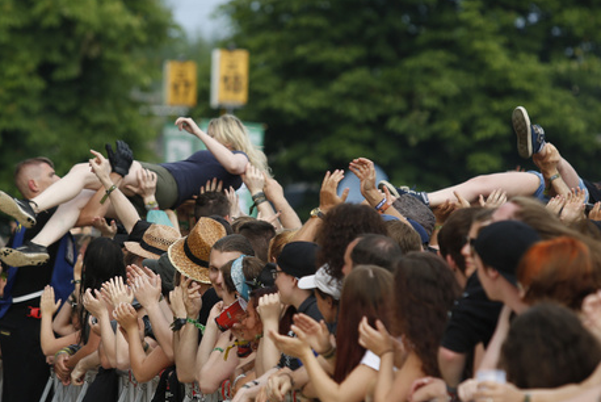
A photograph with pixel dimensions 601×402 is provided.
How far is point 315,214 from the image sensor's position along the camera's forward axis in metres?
13.7

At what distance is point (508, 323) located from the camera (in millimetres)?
8741

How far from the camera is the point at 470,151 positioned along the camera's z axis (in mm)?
60127

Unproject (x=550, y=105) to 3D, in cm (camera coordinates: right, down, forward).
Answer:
(538, -205, 5877)

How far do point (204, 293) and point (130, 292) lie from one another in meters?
0.45

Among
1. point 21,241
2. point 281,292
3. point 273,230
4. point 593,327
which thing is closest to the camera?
point 593,327

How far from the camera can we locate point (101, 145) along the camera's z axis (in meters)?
56.5

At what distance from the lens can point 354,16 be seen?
63.3m

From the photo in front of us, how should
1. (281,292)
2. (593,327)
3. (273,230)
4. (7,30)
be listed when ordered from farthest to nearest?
(7,30) → (273,230) → (281,292) → (593,327)

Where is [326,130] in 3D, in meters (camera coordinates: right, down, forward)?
(0.59, -1.63, 63.23)

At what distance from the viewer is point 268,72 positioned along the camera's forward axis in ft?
211

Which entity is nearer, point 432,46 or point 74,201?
point 74,201

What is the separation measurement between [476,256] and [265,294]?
2801 mm

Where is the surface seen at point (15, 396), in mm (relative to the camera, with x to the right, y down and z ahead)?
(-1766, 1206, 16802)

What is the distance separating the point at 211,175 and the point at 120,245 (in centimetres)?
217

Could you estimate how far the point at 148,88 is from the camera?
200 feet

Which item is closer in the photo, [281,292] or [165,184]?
[281,292]

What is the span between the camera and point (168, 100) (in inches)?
2112

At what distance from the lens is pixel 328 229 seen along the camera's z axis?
11.2 m

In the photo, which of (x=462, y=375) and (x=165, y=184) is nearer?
(x=462, y=375)

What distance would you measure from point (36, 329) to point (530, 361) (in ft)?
31.4

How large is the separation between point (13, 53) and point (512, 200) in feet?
151

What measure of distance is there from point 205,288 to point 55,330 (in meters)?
3.01
